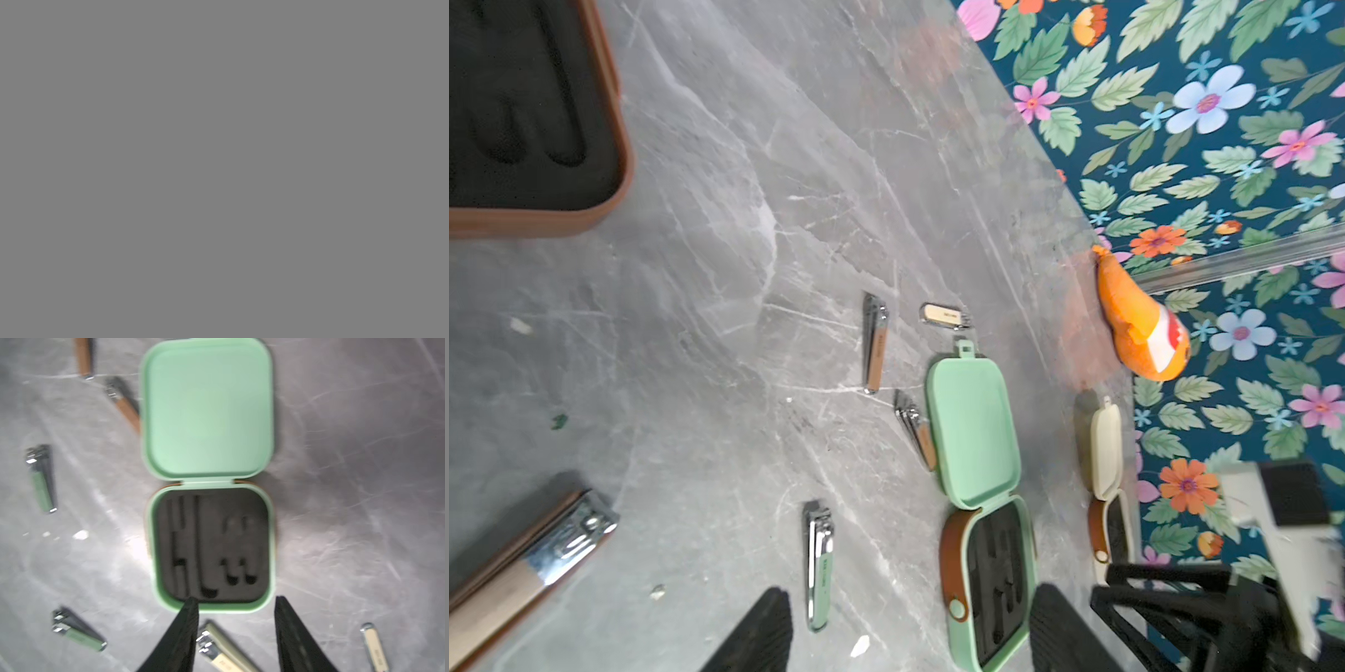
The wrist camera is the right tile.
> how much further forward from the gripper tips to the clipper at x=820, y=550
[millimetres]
94
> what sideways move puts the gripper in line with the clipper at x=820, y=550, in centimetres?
left 5.1
